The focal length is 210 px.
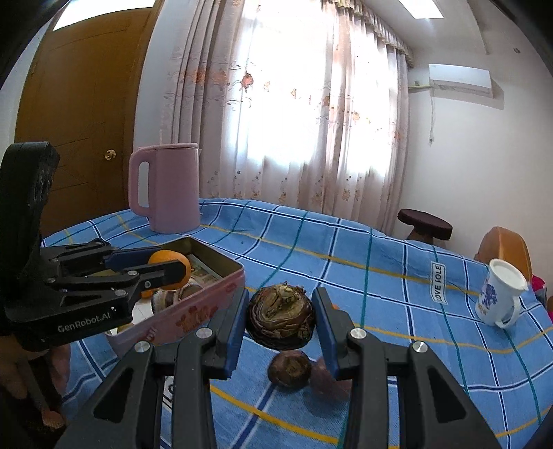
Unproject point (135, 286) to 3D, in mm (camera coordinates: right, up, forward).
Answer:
(-89, -30, 107)

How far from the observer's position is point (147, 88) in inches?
28.82

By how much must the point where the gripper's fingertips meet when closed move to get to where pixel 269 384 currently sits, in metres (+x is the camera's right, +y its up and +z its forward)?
(-0.010, -0.104, 0.038)

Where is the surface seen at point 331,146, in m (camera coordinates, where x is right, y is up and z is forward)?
(0.379, 0.662, 1.400)

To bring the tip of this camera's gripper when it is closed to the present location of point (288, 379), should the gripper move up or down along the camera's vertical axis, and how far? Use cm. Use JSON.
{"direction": "down", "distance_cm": 8.9}

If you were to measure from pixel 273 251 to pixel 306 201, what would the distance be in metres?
1.151

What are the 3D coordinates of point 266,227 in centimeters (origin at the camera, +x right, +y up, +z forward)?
(-2.8, 2.3, 48.4)

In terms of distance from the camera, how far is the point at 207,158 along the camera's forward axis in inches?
40.71

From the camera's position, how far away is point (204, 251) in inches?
13.13

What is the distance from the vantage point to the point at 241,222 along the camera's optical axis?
1.656ft

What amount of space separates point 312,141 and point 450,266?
1.270 meters

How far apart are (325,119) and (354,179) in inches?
24.85

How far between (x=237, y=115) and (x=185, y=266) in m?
1.117

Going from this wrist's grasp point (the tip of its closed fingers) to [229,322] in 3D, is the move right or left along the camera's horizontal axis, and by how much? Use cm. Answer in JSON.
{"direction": "left", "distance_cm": 2.3}

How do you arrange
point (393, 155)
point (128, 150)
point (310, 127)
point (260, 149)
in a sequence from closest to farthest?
1. point (128, 150)
2. point (260, 149)
3. point (310, 127)
4. point (393, 155)

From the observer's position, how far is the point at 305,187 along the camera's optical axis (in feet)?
4.871

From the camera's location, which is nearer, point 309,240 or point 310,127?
point 309,240

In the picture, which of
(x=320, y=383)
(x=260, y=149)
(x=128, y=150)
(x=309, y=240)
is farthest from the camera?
(x=260, y=149)

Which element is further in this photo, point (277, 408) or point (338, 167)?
point (338, 167)

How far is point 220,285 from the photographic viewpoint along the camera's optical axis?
243mm

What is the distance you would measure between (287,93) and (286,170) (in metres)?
0.521

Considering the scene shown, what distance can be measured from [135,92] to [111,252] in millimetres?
1147

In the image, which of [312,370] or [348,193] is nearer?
[312,370]

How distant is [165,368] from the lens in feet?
0.202

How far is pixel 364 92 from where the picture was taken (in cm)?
142.5

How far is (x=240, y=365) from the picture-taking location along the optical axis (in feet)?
0.605

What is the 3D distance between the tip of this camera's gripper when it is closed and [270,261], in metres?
0.262
